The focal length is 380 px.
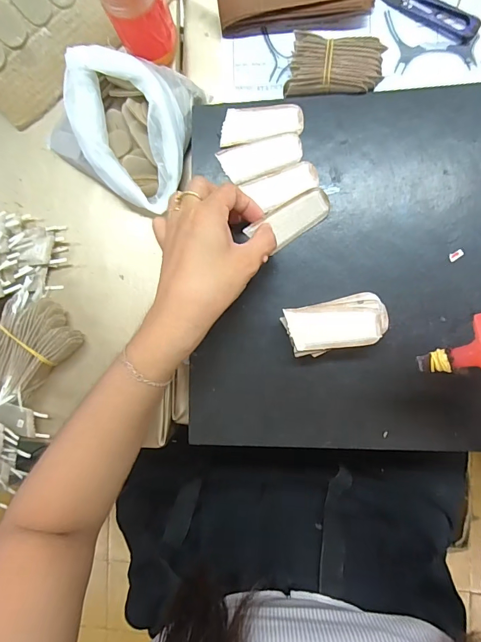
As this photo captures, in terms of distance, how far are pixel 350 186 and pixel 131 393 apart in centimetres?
24.5

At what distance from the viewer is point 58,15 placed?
13.93 inches

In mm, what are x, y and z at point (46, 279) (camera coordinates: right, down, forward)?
(-188, -41, 372)

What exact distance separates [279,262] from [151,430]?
193 mm

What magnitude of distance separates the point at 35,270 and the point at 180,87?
0.707 ft

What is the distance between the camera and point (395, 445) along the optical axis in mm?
322

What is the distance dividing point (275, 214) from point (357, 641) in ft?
0.962

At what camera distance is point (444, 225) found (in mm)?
318

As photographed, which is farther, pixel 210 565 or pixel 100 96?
pixel 210 565

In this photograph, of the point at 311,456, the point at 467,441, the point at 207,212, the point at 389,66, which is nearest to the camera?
the point at 207,212

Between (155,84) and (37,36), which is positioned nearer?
(155,84)

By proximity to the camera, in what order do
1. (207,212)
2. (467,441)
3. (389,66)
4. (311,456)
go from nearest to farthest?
1. (207,212)
2. (467,441)
3. (389,66)
4. (311,456)

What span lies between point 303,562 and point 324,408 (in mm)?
149

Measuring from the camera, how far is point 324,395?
32.7 cm

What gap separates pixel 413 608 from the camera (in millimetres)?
345

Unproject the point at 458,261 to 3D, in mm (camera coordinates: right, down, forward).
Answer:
(180, -49, 317)

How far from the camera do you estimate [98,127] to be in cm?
33.0

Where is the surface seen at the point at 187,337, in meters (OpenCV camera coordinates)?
(-0.037, 0.012, 0.265)

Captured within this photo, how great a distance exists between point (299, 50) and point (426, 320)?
0.819 feet

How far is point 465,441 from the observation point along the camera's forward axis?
0.313 m

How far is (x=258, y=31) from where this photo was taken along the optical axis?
14.14 inches

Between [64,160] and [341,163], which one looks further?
[64,160]

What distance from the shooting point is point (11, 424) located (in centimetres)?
35.8
